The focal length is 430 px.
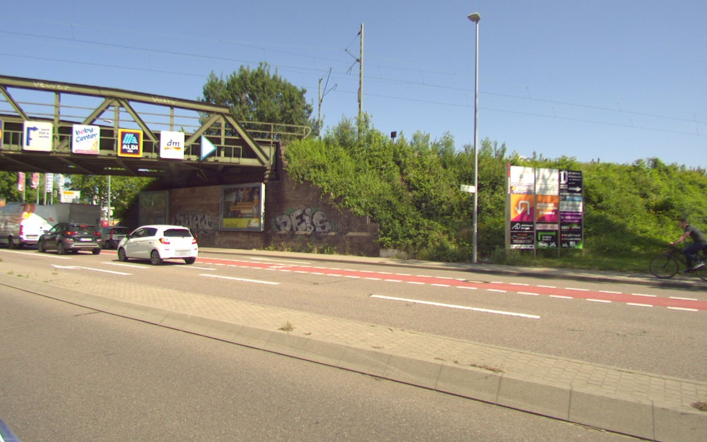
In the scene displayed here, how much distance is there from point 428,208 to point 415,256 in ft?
11.9

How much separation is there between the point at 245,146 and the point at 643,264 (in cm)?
2069

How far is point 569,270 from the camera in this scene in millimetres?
15617

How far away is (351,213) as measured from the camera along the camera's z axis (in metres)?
21.8

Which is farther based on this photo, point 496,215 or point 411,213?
point 496,215

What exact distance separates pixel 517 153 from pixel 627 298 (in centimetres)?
2048

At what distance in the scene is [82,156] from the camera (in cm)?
2234

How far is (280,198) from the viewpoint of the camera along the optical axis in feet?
80.7

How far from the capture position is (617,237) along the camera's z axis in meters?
22.8

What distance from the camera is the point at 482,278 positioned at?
13.7 metres

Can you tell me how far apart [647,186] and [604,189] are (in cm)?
567

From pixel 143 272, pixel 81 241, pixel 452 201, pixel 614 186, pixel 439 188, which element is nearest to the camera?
pixel 143 272

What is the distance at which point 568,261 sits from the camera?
17.5m

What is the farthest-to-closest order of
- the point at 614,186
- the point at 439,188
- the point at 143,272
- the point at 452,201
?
the point at 614,186 → the point at 439,188 → the point at 452,201 → the point at 143,272

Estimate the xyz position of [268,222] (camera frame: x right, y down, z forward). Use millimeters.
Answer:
(-5061, 78, 25141)

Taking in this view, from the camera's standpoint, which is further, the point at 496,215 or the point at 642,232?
the point at 642,232

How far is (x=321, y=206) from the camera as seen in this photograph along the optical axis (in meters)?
22.9

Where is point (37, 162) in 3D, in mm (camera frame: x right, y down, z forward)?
(-20336, -3605, 26219)

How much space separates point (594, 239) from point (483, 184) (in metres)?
6.78

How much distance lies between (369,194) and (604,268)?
1094cm

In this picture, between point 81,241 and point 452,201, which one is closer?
point 81,241

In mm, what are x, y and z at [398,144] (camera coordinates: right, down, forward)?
(2896, -4820, 27713)

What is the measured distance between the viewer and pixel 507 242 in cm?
2063
